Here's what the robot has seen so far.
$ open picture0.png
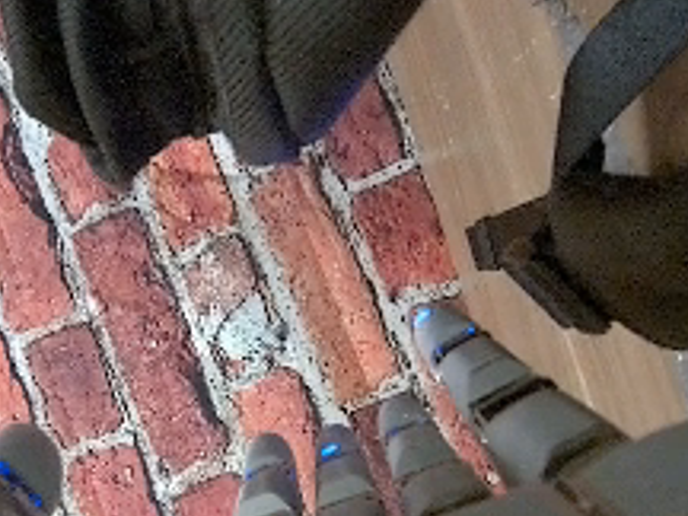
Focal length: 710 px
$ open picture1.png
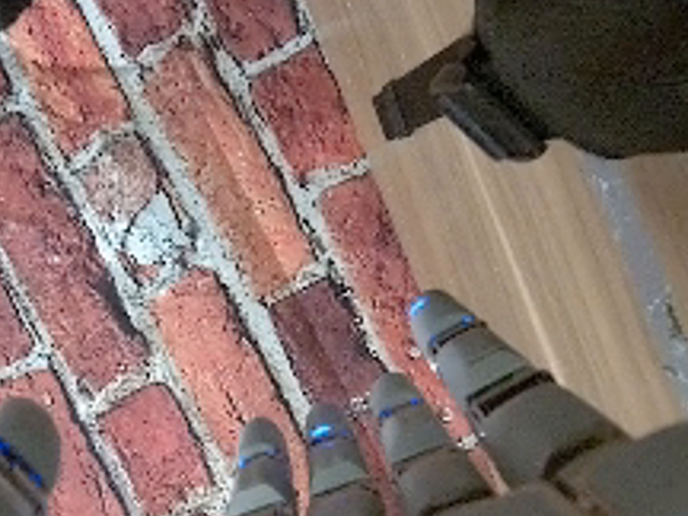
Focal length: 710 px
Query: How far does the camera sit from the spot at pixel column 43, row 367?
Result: 48.0 cm.
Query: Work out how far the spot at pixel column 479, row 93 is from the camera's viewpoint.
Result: 19.5 cm.
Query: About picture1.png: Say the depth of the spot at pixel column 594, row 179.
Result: 26.2 cm.
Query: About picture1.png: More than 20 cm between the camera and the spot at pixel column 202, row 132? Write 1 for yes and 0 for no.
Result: 1
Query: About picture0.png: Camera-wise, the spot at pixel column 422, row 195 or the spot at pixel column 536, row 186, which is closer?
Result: The spot at pixel column 536, row 186.
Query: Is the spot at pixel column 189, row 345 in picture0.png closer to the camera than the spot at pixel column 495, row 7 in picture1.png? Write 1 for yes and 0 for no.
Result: 0
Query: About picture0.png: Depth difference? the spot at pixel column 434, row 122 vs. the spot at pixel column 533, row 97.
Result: 16.2 cm.
